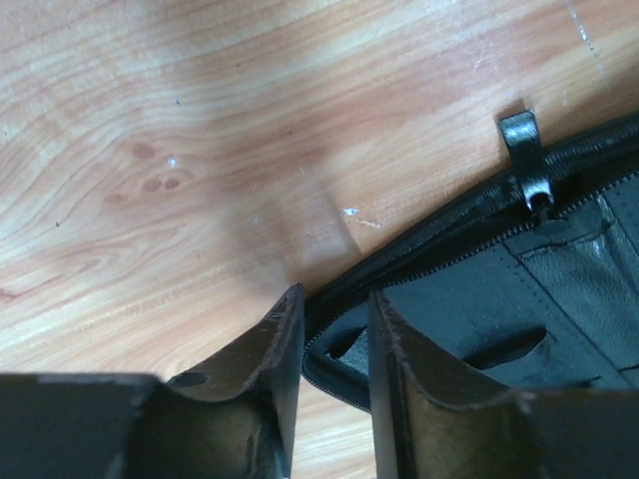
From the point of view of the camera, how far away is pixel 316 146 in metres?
0.113

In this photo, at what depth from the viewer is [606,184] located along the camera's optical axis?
11.2 cm

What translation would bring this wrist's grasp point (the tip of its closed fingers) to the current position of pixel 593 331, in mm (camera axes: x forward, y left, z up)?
(20, -106, -19)

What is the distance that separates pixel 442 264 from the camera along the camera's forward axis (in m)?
0.135

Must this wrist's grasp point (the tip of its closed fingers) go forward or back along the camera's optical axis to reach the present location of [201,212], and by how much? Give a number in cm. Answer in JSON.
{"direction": "back", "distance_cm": 2.4}

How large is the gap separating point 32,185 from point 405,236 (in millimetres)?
105

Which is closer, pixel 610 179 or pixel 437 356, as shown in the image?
pixel 437 356

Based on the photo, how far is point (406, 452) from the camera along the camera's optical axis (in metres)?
0.067

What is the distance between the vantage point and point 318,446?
25.2cm

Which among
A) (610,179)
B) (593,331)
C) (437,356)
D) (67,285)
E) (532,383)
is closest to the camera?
(437,356)

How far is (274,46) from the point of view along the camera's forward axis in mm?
95

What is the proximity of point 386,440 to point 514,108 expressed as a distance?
0.282 feet

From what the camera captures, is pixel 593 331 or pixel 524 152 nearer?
pixel 524 152

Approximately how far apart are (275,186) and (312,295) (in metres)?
0.050

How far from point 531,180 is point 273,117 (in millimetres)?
72

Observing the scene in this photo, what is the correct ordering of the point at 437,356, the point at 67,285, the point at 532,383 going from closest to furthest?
the point at 437,356
the point at 67,285
the point at 532,383

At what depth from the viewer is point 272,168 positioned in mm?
117

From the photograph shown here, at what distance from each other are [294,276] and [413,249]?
0.136ft

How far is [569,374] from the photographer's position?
0.193 meters

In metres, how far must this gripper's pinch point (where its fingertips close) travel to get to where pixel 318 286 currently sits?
0.007

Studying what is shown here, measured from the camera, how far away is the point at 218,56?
96 millimetres

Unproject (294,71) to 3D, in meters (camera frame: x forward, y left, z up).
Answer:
(0.099, 0.006, 0.038)

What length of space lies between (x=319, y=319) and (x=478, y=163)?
0.247 ft

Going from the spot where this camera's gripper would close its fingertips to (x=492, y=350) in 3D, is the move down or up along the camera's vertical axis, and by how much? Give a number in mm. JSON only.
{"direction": "down", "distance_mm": 27}

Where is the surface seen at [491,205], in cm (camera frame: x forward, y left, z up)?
(12.4, -5.0, 1.0)

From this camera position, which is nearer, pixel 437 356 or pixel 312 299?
pixel 437 356

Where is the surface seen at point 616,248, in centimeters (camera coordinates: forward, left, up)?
(13.3, -9.5, -0.3)
